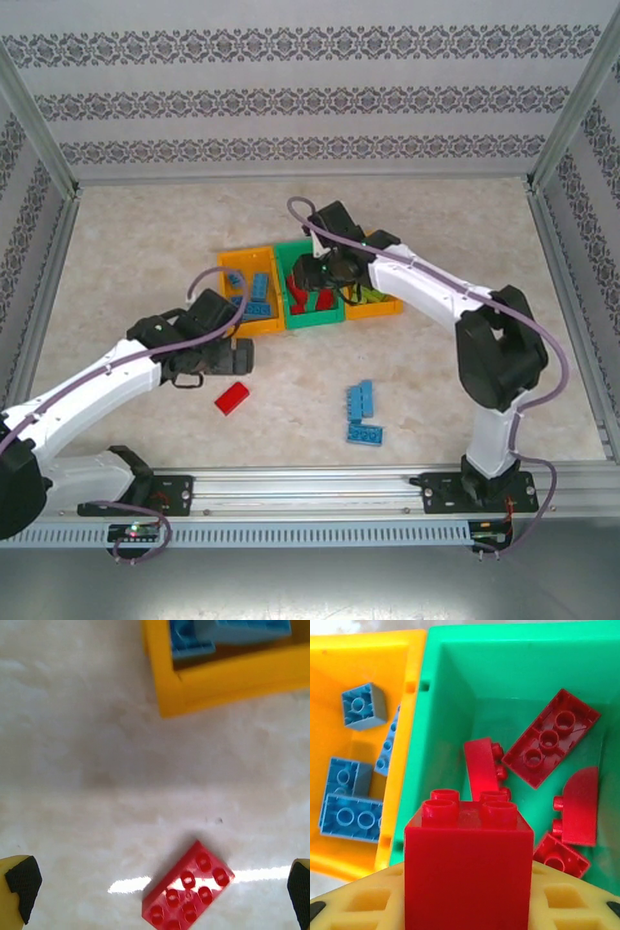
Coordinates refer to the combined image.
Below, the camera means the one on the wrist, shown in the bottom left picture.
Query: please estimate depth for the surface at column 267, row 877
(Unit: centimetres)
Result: Roughly 19.2cm from the viewpoint.
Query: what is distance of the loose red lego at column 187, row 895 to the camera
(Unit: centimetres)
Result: Its depth is about 17.2cm.
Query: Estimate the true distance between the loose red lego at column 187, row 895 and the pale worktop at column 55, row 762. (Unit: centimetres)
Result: Somewhere around 13.2cm.
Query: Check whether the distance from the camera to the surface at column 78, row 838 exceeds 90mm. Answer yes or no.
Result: Yes
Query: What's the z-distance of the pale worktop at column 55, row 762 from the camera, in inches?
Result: Maybe 7.3in.
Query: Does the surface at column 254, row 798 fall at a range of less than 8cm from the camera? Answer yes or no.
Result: No
